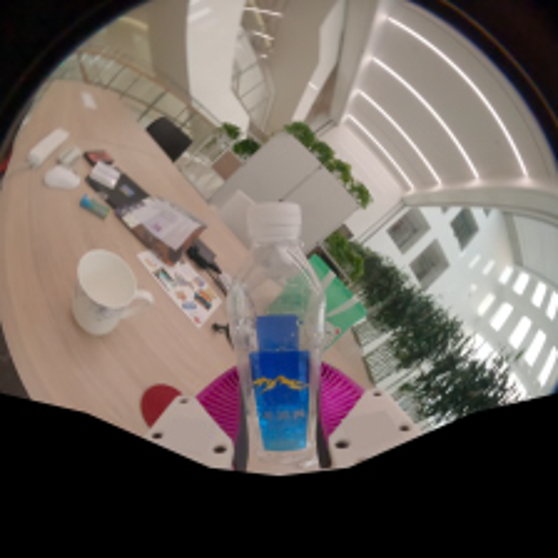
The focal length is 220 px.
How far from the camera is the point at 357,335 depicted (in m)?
3.800

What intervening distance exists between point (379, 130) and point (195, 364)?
7.378 meters

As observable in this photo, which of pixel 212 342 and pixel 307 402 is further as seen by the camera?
pixel 212 342

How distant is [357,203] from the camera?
8.739ft

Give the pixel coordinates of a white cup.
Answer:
(103, 290)

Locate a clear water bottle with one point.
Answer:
(280, 349)

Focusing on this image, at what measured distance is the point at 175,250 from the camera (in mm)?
489

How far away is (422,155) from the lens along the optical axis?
428.6 centimetres

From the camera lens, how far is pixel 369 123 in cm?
507.4

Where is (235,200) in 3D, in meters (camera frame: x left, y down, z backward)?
(0.224, -0.385, -1.024)

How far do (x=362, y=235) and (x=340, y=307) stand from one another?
7007 millimetres

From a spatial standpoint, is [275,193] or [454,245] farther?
[454,245]

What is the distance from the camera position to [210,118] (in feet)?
10.506

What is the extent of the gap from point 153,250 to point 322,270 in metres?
0.479

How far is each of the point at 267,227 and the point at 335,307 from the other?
0.595 metres

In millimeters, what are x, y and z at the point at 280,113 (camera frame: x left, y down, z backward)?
(4, -4304, -4482)

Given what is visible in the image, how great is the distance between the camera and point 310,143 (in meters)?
2.500

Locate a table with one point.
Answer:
(75,349)

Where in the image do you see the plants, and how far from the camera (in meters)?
(424, 349), 2.308 meters

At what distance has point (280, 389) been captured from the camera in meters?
0.100

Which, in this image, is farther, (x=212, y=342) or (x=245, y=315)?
(x=212, y=342)
